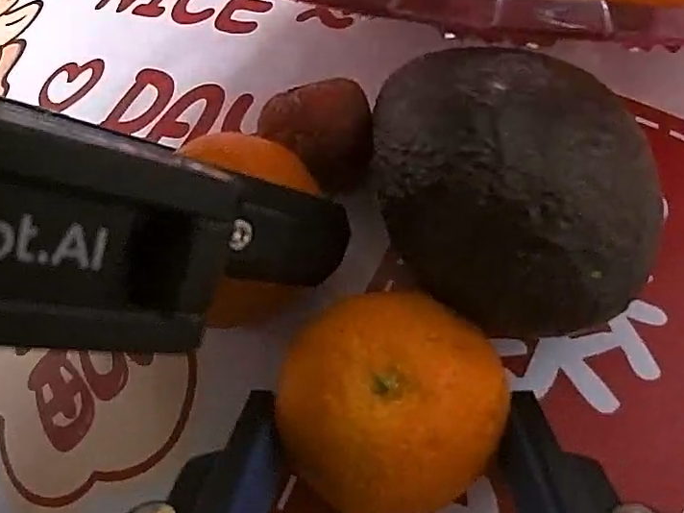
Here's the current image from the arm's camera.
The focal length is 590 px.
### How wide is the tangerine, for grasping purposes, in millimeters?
~44 mm.

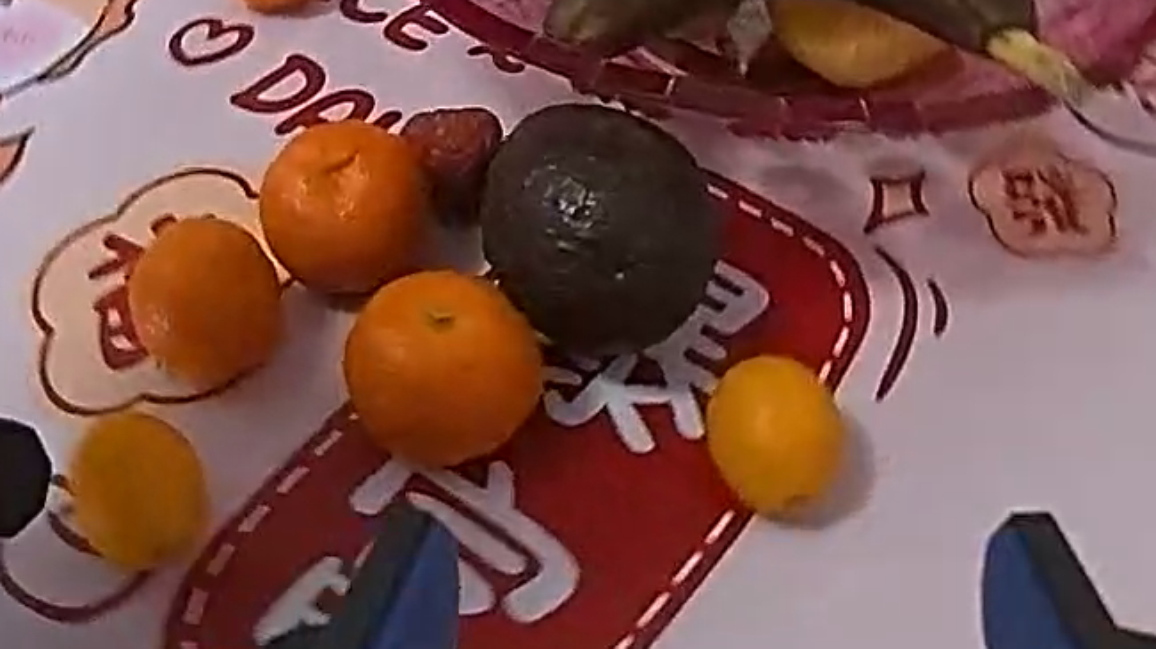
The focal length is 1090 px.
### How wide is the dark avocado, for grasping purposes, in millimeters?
~54 mm.

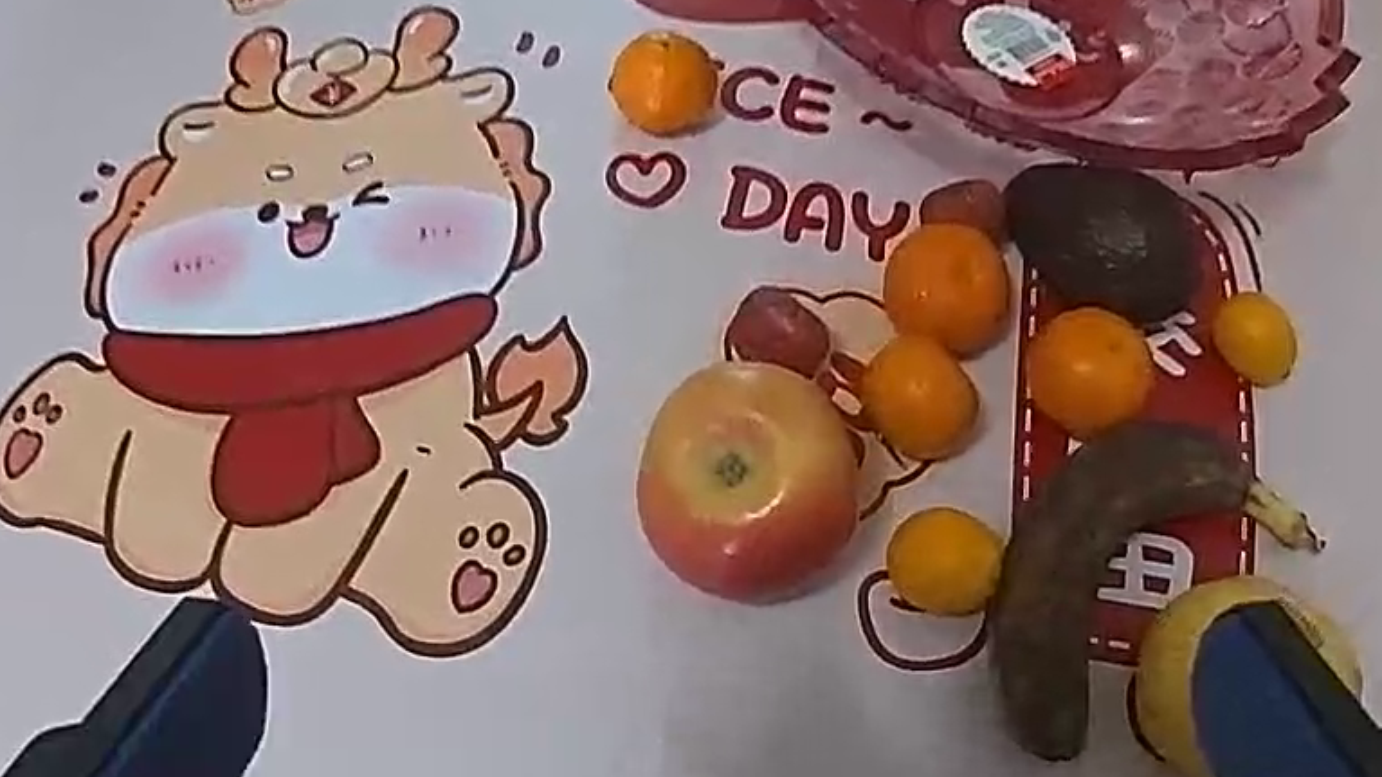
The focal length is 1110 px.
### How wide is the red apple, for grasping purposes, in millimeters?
~62 mm.

